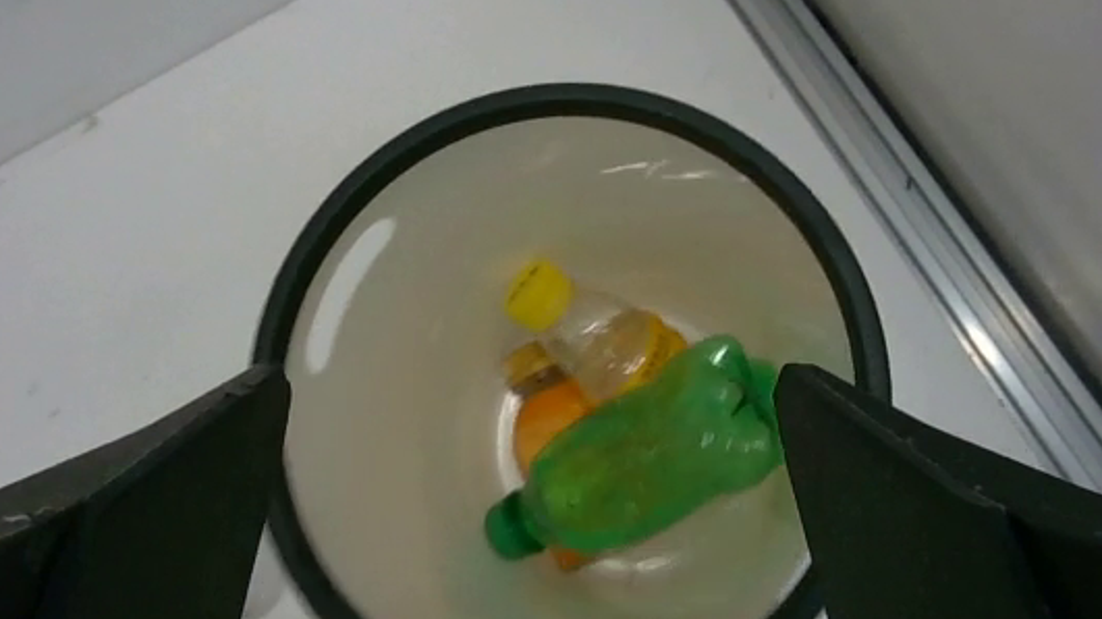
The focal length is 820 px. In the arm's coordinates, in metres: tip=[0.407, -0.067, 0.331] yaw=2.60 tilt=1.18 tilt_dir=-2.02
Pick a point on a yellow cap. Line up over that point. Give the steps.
Yellow cap: pixel (540, 295)
Where the gripper would land: (636, 463)
Error right in the image: about -0.037 m
Error up in the image: about 0.070 m
Image right, in the arm's axes = (cos(yaw), sin(yaw)) = (cos(2.60), sin(2.60)) = (-0.857, 0.516)
Image up, in the arm's axes = (-sin(yaw), cos(yaw)) = (-0.516, -0.857)
Move = error right * image right + error up * image up = -0.037 * (-0.857, 0.516) + 0.070 * (-0.516, -0.857) = (-0.004, -0.079) m
Goal = tip + move = (0.407, -0.067) + (-0.004, -0.079) = (0.403, -0.146) m
Length of the move = sqrt((-0.004)^2 + (-0.079)^2) = 0.079 m
Lined up before moving (within 0.02 m)? 0.079 >= 0.02, so no
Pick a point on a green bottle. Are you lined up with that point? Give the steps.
Green bottle: pixel (687, 437)
Where the gripper would land: (636, 463)
Error right in the image: about 0.020 m
Error up in the image: about 0.009 m
Image right, in the arm's axes = (cos(yaw), sin(yaw)) = (cos(2.60), sin(2.60)) = (-0.857, 0.516)
Image up, in the arm's axes = (-sin(yaw), cos(yaw)) = (-0.516, -0.857)
Move = error right * image right + error up * image up = 0.020 * (-0.857, 0.516) + 0.009 * (-0.516, -0.857) = (-0.022, 0.003) m
Goal = tip + move = (0.407, -0.067) + (-0.022, 0.003) = (0.385, -0.064) m
Length of the move = sqrt((-0.022)^2 + 0.003^2) = 0.022 m
Lined up (within 0.02 m)? 0.022 >= 0.02, so no
